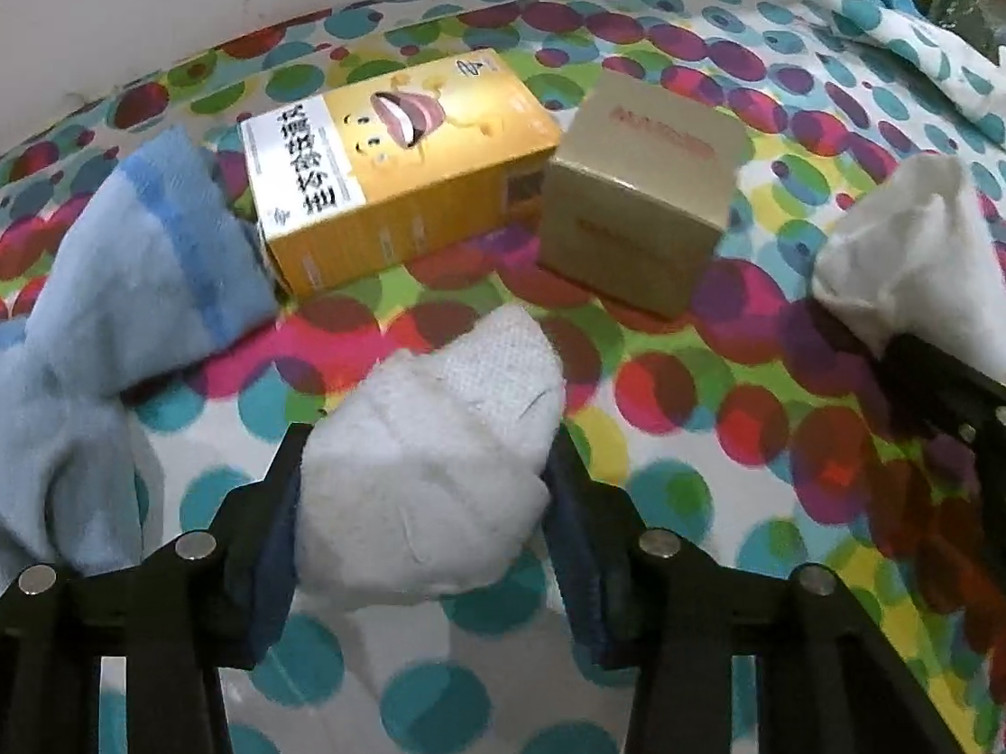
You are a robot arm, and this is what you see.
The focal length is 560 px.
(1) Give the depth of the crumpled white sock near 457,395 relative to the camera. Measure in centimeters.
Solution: ~9.7 cm
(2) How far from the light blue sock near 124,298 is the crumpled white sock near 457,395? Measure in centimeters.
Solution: ~8.3 cm
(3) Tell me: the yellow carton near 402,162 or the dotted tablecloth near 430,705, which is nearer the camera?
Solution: the dotted tablecloth
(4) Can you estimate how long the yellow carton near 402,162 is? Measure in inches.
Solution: ~3.3 in
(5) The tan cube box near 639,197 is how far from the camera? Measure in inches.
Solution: ~4.5 in
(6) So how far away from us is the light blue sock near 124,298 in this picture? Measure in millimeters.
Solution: ~119 mm
